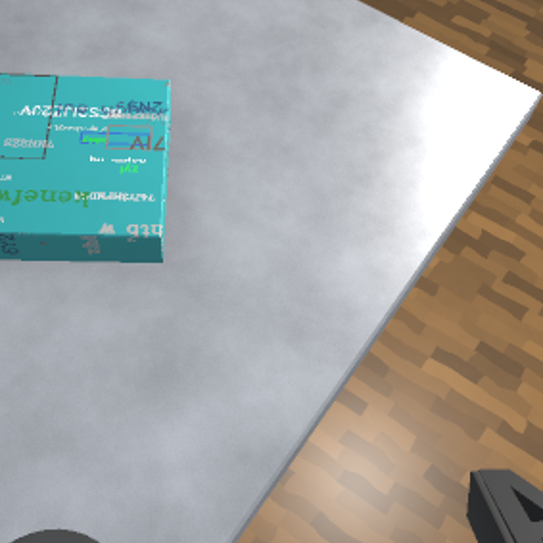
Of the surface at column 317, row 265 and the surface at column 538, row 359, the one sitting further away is the surface at column 538, row 359.
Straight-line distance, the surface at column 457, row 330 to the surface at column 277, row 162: 1.07 metres.
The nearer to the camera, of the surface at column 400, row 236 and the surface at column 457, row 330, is the surface at column 400, row 236.
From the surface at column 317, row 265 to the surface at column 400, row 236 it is 0.06 metres.
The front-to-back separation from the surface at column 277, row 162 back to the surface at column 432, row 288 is 1.04 metres.
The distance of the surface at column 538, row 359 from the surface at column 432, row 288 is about 0.24 metres.
